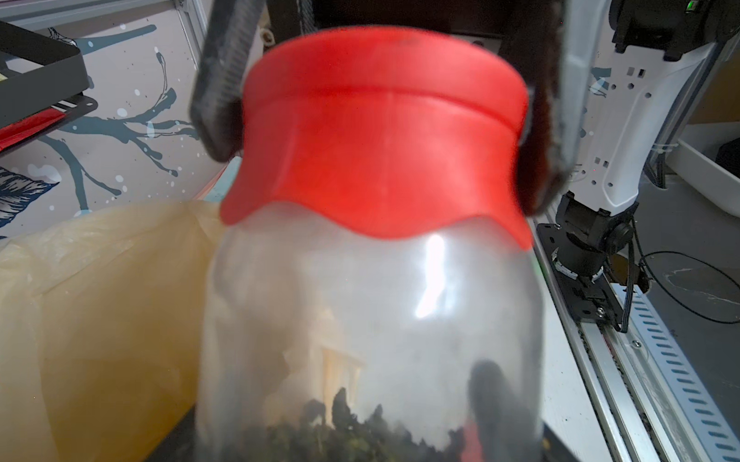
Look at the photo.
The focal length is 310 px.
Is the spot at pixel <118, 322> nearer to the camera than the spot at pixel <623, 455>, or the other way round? spot at pixel <118, 322>
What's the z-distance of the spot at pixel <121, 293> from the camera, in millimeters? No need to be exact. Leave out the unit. 252
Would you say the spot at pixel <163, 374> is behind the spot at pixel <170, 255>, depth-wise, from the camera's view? Yes
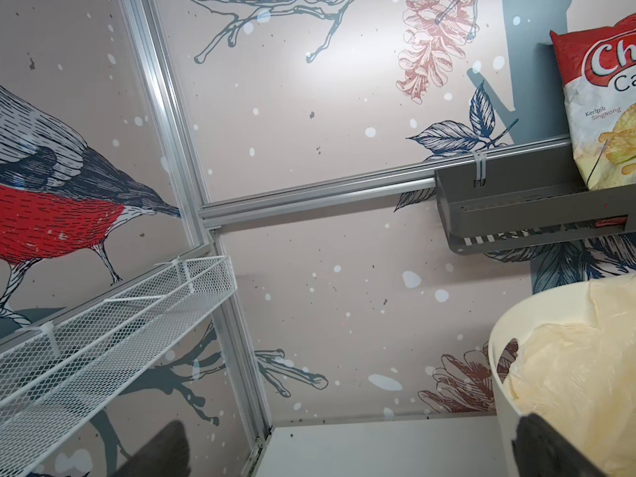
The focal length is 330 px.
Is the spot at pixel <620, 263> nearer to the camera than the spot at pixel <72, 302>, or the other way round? spot at pixel <72, 302>
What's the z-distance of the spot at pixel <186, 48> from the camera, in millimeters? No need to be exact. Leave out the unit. 563
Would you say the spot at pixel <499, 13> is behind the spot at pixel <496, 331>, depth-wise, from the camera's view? Yes
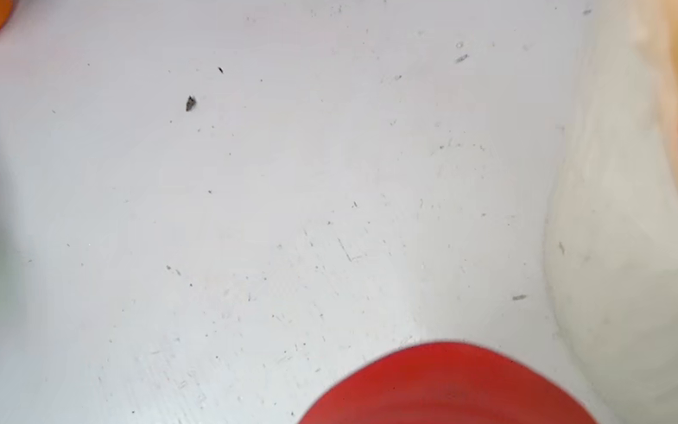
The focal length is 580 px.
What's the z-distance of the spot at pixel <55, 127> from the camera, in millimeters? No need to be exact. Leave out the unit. 421
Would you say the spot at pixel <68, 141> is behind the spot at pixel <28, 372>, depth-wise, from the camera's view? Yes
